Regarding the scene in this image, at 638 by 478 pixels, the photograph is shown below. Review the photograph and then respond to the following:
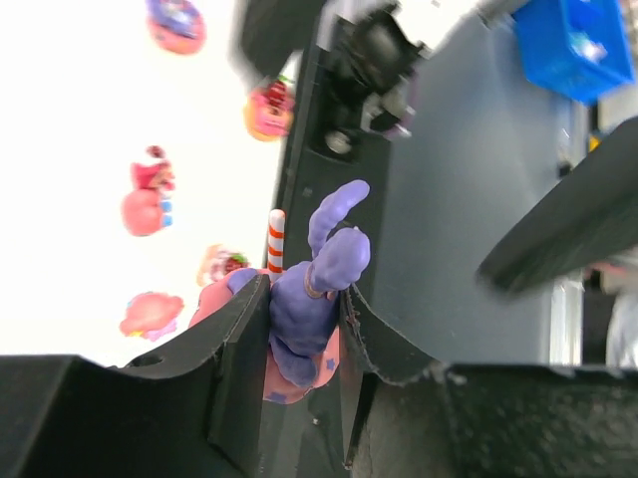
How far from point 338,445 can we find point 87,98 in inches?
18.25

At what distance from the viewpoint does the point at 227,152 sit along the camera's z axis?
0.446 meters

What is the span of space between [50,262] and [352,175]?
34.8 cm

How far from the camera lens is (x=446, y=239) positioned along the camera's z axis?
57.5cm

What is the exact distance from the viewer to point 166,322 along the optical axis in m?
0.345

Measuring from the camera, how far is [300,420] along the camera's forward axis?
0.440 metres

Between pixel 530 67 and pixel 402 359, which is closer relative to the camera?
pixel 402 359

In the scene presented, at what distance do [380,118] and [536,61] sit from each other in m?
0.348

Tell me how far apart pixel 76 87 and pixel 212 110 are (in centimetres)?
13.4

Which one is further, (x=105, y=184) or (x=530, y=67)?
(x=530, y=67)

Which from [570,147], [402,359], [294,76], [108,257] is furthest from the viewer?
[570,147]

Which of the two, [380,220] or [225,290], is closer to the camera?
[225,290]

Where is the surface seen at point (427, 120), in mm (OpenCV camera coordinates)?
(166, -185, 589)

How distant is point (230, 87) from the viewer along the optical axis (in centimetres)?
45.7

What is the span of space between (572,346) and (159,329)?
0.661m

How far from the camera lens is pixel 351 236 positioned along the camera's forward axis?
0.098 meters

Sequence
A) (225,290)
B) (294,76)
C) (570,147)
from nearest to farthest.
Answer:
(225,290), (294,76), (570,147)

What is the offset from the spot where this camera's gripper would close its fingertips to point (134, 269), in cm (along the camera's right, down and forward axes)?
(-17.7, 0.9, 23.8)

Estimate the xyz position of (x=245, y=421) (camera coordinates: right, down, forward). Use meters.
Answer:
(-0.017, 0.042, 0.091)

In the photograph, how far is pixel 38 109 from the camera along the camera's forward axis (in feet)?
1.207

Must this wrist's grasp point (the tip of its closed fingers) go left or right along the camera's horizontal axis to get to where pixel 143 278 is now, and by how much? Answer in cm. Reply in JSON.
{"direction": "left", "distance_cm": 16.9}

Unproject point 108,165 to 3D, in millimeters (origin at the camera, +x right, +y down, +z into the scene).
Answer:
(-209, -78, 389)

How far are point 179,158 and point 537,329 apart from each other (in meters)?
0.604

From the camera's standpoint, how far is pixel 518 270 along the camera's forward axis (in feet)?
0.271

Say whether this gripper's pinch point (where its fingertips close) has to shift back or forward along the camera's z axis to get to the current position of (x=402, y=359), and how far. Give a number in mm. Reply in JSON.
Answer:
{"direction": "back", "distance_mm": 74}

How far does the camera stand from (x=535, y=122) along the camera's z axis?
27.87 inches

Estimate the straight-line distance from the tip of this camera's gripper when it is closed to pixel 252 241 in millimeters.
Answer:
305
